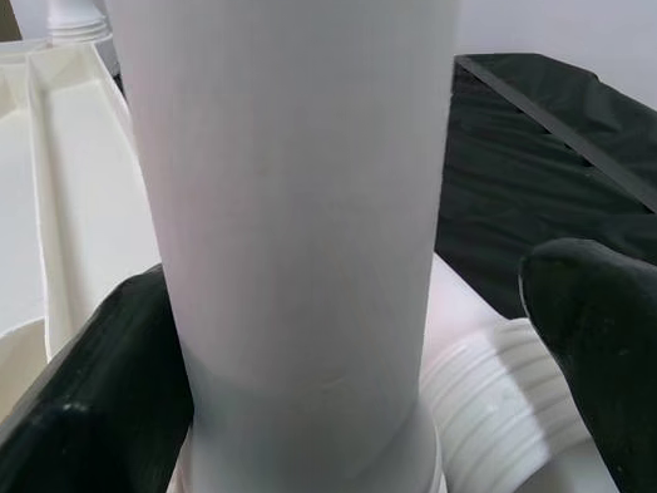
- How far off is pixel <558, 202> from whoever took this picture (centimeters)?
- 34.8 cm
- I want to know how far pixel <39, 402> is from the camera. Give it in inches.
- 2.3 in
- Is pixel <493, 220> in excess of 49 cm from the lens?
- no
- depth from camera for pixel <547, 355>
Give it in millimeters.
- 101 mm
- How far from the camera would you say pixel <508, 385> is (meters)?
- 0.100 m
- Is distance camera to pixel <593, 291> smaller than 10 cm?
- yes
